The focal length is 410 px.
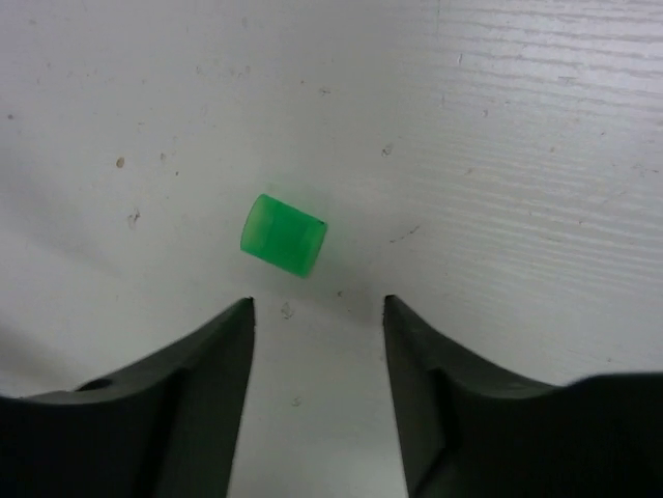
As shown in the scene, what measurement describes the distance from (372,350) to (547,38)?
0.137m

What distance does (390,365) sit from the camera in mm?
127

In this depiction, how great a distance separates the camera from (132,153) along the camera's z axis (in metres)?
0.195

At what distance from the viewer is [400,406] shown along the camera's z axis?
0.350 feet

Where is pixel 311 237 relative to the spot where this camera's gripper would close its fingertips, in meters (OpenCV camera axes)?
(-0.004, -0.025, 0.021)

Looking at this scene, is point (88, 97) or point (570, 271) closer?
point (570, 271)

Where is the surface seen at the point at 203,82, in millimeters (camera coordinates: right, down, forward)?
(-57, -74, 178)

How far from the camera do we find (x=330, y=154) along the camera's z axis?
0.555ft

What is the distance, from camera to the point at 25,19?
0.641 feet

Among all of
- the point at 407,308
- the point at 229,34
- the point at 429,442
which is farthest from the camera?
the point at 229,34

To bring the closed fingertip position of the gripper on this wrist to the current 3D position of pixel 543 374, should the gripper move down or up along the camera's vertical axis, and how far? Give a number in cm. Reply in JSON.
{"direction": "down", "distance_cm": 3.0}

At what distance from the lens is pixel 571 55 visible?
140mm

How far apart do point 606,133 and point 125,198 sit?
208mm

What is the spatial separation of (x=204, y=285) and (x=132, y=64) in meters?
0.107

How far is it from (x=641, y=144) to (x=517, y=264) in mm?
57

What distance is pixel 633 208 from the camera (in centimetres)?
14.4

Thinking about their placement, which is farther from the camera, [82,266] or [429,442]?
[82,266]

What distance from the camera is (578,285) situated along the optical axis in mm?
154

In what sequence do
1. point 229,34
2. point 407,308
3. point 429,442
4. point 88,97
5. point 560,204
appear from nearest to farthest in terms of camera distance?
point 429,442, point 407,308, point 560,204, point 229,34, point 88,97

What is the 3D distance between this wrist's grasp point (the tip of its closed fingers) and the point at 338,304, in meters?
0.034

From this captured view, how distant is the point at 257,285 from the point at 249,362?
0.065 m

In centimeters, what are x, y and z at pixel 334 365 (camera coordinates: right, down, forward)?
(0.0, 5.3, 19.0)

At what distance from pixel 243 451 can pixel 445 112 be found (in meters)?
0.192

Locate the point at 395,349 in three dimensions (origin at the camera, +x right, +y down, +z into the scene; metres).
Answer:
(0.017, 0.026, 0.112)

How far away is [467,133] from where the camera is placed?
154 mm

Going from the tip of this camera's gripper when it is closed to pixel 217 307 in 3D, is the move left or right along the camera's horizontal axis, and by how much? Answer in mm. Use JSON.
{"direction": "left", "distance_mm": 52}
